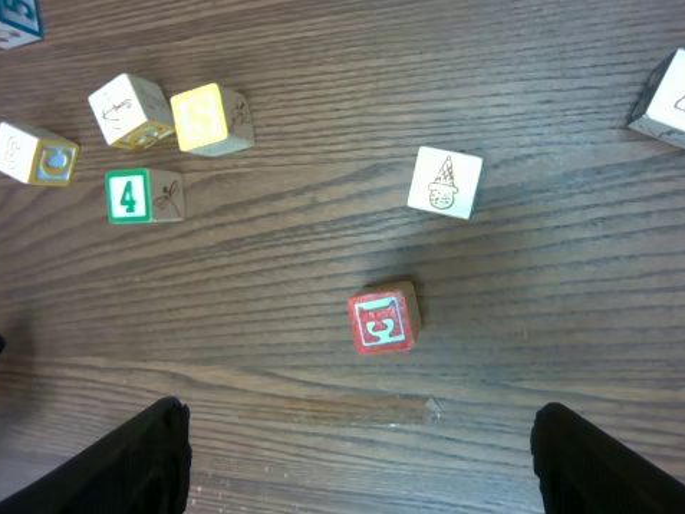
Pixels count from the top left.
Which is further into the scene, the surface at (579, 422) or the surface at (511, 22)?
The surface at (511, 22)
How much distance lies between the surface at (511, 22) and the surface at (115, 408), point to point, in centimeters?
Around 34.2cm
How far are the surface at (355, 208) and the surface at (457, 346) from each other, in centimeters?
Around 9.4cm
farther from camera: the surface at (95, 26) or the surface at (457, 346)?
The surface at (95, 26)
Camera-wise, the surface at (45, 162) or the surface at (355, 208), which is closer?
The surface at (355, 208)
I want to know how far the surface at (45, 162) is from the surface at (579, 422). Give it in centimeters.
Around 33.1cm
For this image, determine the depth of the surface at (115, 408). Give it in centimeters.
Around 32.8cm
